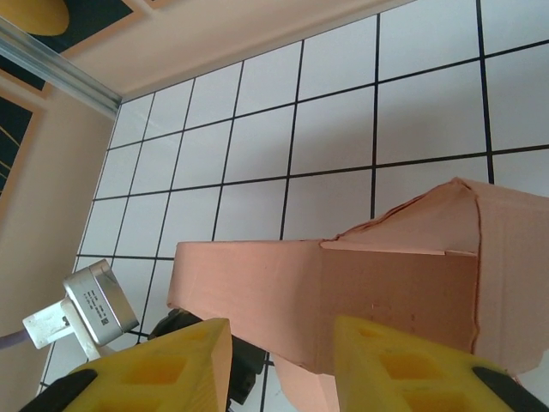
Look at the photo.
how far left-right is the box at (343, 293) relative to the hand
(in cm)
2.0 cm right
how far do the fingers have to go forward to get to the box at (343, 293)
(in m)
about 0.015 m
